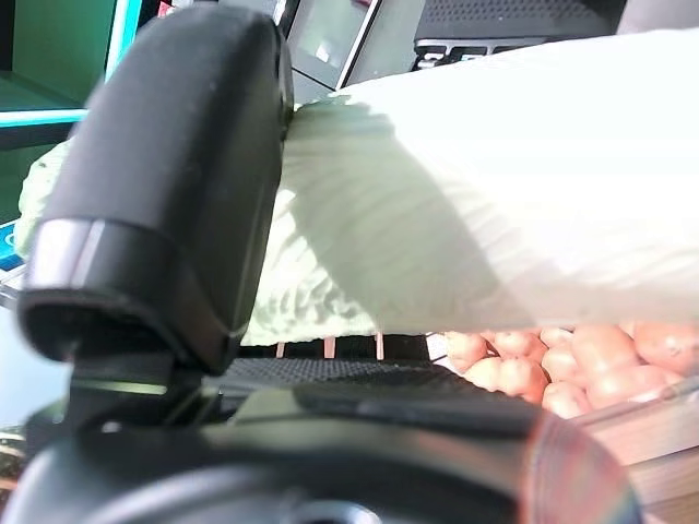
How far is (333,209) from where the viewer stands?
0.295 ft

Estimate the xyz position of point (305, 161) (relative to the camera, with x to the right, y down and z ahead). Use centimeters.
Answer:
(-0.4, -2.7, 9.0)

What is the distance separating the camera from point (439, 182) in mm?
85

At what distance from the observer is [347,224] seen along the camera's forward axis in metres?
0.090

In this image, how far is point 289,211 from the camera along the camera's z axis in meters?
0.092

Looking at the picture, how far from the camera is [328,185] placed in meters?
0.089

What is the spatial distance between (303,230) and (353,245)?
1.5 cm

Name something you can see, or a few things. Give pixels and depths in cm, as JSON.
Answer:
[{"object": "cabbage", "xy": [492, 186], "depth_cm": 8.3}]

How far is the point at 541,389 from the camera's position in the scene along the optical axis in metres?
0.367

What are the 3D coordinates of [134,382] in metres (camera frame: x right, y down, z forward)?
(-0.026, 0.017, 0.047)

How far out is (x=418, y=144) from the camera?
86mm

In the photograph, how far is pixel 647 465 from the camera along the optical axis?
0.274 m

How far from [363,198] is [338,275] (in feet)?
0.075
